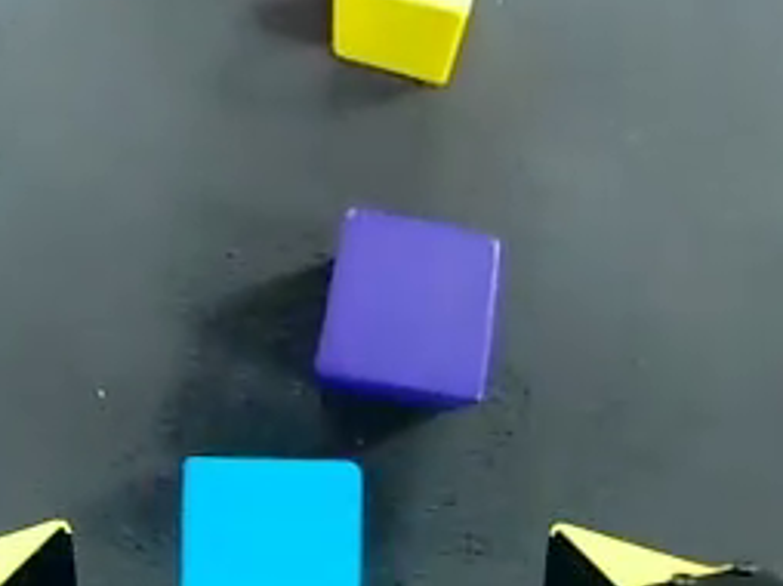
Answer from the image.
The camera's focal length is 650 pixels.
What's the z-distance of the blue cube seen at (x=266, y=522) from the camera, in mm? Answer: That's 103 mm.
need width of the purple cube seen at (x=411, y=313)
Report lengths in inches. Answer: 1.2 in
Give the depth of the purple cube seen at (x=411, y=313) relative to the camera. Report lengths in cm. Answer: The purple cube seen at (x=411, y=313) sits about 11.2 cm away.
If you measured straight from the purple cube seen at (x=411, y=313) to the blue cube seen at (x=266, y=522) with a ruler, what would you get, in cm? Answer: 4.3 cm or so.
